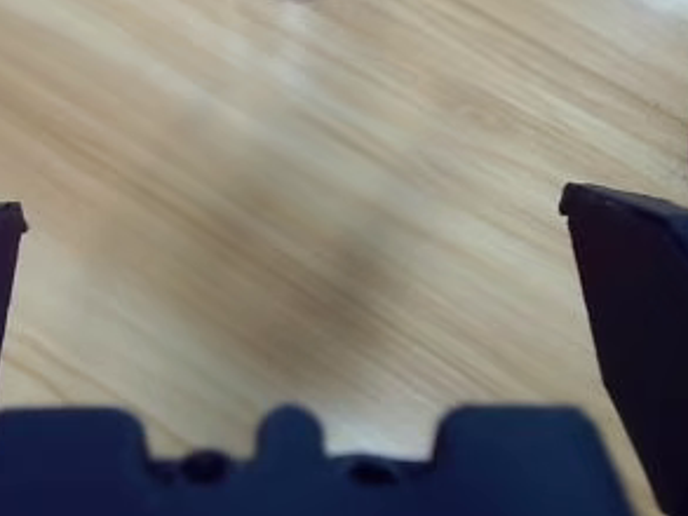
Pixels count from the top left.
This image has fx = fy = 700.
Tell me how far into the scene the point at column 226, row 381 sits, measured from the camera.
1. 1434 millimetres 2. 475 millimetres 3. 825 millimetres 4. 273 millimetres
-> 4. 273 millimetres
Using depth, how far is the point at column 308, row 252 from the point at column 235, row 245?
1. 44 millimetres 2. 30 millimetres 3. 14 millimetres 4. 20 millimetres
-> 2. 30 millimetres
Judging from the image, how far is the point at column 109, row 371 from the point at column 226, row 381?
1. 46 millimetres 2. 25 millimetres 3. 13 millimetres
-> 1. 46 millimetres
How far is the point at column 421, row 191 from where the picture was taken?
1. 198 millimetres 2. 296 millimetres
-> 2. 296 millimetres
